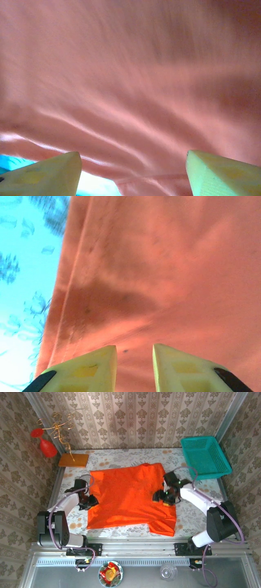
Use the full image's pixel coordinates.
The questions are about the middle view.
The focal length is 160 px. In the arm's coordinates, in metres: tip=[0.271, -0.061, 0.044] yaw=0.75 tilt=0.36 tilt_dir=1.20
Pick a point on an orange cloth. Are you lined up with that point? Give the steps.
Orange cloth: pixel (163, 277)
Where the gripper would land: (122, 329)
Error right in the image: about 0.031 m
Error up in the image: about 0.038 m
Image right, in the arm's axes = (cos(yaw), sin(yaw)) = (cos(0.75), sin(0.75)) = (0.732, 0.682)
Image up, in the arm's axes = (-sin(yaw), cos(yaw)) = (-0.682, 0.732)
Move = error right * image right + error up * image up = 0.031 * (0.732, 0.682) + 0.038 * (-0.682, 0.732) = (-0.003, 0.049) m
New position = tip + move = (0.271, -0.061) + (-0.003, 0.049) = (0.268, -0.012) m
Length of the move = sqrt((-0.003)^2 + 0.049^2) = 0.049 m
Lined up (within 0.02 m)? 0.049 >= 0.02, so no
